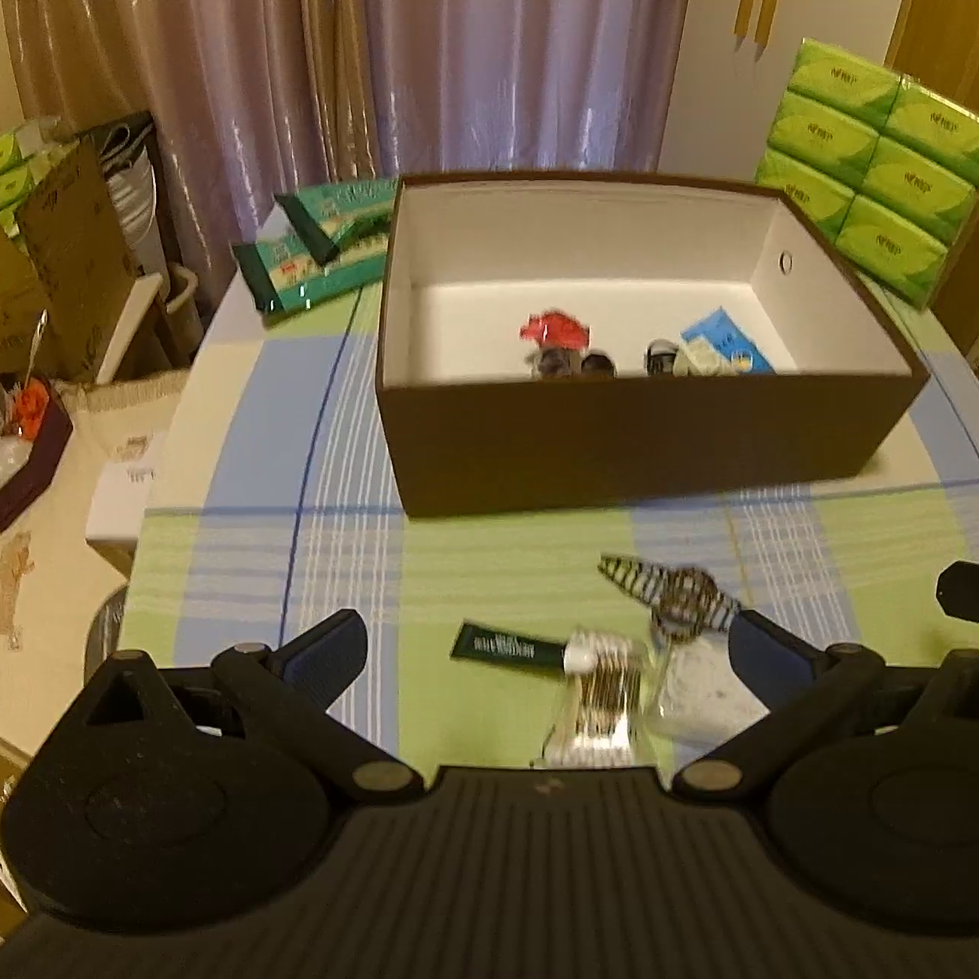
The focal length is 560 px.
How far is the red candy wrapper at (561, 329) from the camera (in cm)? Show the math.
Physical span ≈ 5.1 cm
Endpoints: (522, 326), (590, 332)
Span in pixels = √((590 - 522)² + (332 - 326)²) = 68 px
Distance from the camera = focal length × physical span / span in pixels = 560 × 5.1 / 68 = 42.0 cm
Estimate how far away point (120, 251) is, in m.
0.938
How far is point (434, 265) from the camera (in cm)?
46.9
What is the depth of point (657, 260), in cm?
49.5
